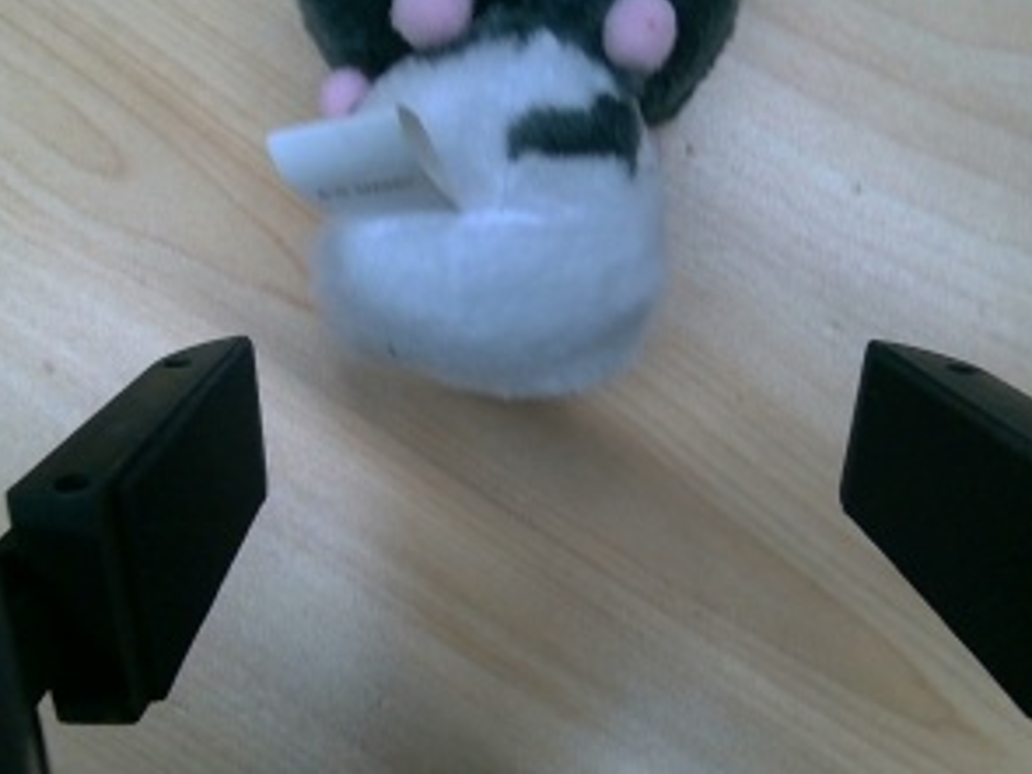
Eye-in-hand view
Scanning this photo from bottom to top, which do you reach first, the white tag near x=358, y=162 or the plush toy near x=543, y=36?
the white tag
A guess about which side of the plush toy near x=543, y=36 the white tag near x=358, y=162 is on turned out incorrect. Which side was guessed, left or right?
right
Suppose each object is pasted where the other one was. Is the white tag near x=358, y=162 now to the right or left of the plush toy near x=543, y=36?
right
